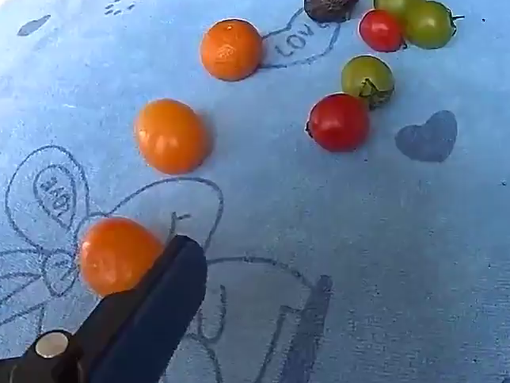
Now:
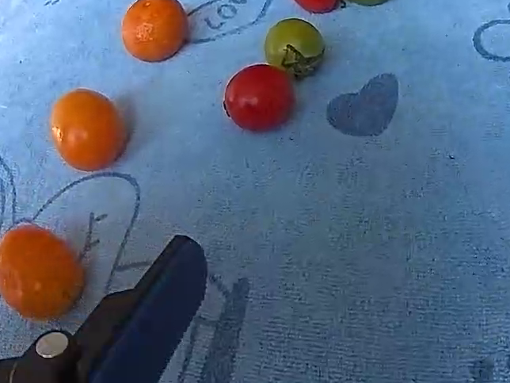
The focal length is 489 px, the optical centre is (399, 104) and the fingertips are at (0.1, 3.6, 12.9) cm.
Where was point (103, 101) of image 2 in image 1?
[189, 113]
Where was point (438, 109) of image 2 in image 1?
[490, 143]
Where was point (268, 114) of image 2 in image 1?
[347, 137]
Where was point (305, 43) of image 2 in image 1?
[379, 78]
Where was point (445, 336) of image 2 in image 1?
[499, 326]
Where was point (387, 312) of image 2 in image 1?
[451, 305]
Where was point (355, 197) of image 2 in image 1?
[423, 211]
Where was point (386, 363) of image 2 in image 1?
[449, 346]
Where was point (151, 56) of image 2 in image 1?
[228, 76]
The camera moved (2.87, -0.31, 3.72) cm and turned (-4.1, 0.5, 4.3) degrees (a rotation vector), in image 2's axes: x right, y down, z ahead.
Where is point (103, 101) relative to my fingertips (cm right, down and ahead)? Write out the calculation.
Match in image 1: (189, 113)
Lens distortion: too large to triangulate
Estimated depth ≈ 19.8 cm
Right of the camera ≈ -13.8 cm
Down from the camera ≈ -0.1 cm
From the fingertips = (right, down, depth) - fingertips = (-13.8, -0.1, 19.8) - (0.1, 3.6, 12.9) = (-13.9, -3.7, 6.9) cm
Between the fingers? no
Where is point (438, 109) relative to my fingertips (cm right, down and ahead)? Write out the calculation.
Match in image 1: (490, 143)
Lens distortion: small
Corrected for the turn = (490, 143) rotated by (4.1, -0.5, -4.3) degrees = (487, 101)
Shift in x = 487 - 438 = 49 px
Pixels from centre = 487 - 399 = 88 px
Depth = (focal length × move right - pixels from centre × move ahead) / shift = (489 × 2.87 - 88 × 3.72) / 49 = (1403.43 - 327.36) / 49 = 1076.07 / 49 = 22.0 cm
Right of the camera = (x - centre x) × depth / focal length = (438 - 399) × 22.0 / 489 = 1.8 cm
Down from the camera = (y - centre y) × depth / focal length = (109 - 104) × 22.0 / 489 = 0.2 cm
From the fingertips = (right, down, depth) - fingertips = (1.8, 0.2, 22.0) - (0.1, 3.6, 12.9) = (1.7, -3.4, 9.1) cm
Between the fingers? no
